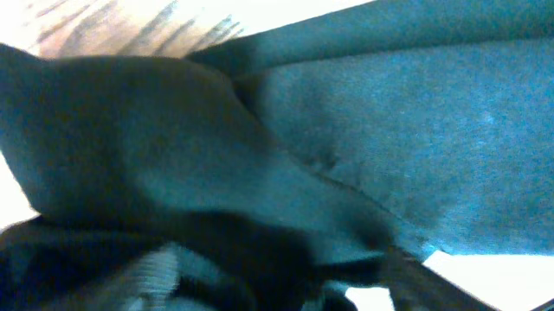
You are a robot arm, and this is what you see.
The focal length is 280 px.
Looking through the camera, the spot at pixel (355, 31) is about 14.0cm away.
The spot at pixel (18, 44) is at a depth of 12.9cm.
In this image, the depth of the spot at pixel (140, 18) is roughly 13.3cm.
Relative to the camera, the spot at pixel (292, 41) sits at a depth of 14.2cm.
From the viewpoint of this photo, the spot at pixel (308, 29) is 14.2cm away.
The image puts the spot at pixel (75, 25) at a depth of 12.9cm.
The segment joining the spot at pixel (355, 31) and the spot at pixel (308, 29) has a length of 2.3cm.
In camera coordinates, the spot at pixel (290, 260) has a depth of 11.3cm.
